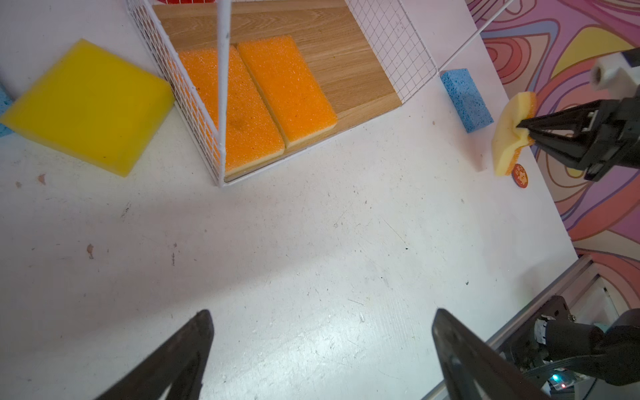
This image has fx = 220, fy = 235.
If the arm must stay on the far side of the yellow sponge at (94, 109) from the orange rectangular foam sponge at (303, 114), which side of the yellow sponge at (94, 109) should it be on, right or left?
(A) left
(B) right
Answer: A
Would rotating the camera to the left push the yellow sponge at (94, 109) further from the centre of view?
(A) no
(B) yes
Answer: A
